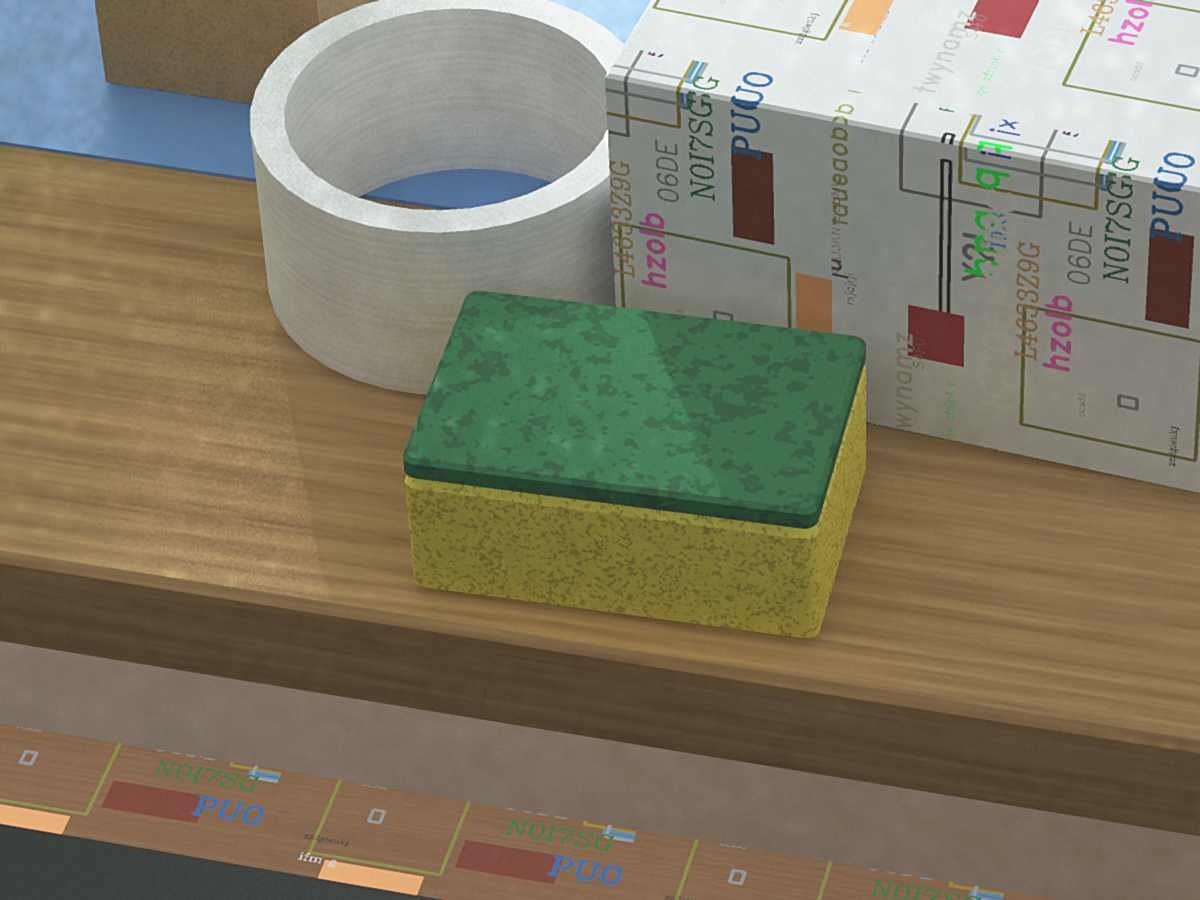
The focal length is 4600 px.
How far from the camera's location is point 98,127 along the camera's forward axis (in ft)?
3.719

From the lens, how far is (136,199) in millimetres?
1113

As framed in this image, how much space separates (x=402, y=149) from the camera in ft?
3.634

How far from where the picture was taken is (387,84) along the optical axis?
1.094m

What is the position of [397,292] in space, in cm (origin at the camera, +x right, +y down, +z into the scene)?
(-4.6, -3.5, 103.5)

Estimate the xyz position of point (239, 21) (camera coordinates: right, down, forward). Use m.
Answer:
(-0.088, -0.104, 1.120)

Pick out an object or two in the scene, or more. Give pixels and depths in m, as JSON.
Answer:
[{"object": "sponge", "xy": [638, 463], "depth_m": 0.976}]

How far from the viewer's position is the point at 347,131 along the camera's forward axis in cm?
109.4

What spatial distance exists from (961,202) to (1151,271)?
0.142 feet

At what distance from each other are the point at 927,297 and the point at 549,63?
12.7 cm

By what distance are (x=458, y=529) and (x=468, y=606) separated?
0.021 meters

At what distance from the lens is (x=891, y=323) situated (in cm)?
101.7

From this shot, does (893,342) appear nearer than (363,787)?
Yes

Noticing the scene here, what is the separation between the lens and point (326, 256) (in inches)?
40.86

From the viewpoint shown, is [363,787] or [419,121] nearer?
[419,121]

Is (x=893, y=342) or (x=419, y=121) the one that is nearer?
(x=893, y=342)

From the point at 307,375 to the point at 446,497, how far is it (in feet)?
0.293

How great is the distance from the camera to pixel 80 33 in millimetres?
1163
